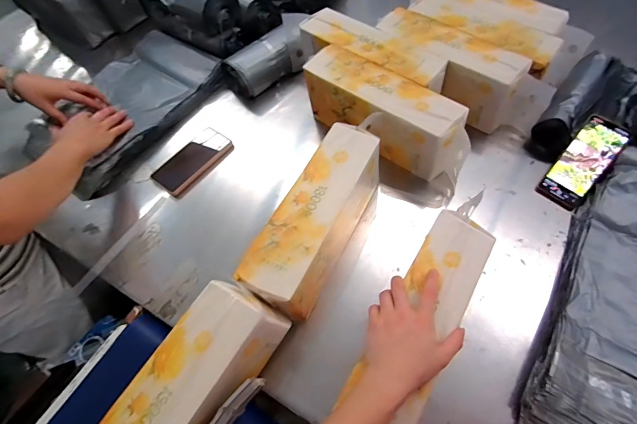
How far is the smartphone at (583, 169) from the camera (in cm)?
65.1
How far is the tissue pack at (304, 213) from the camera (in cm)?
58.1
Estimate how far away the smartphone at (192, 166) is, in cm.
73.4
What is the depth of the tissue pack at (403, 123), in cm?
68.2
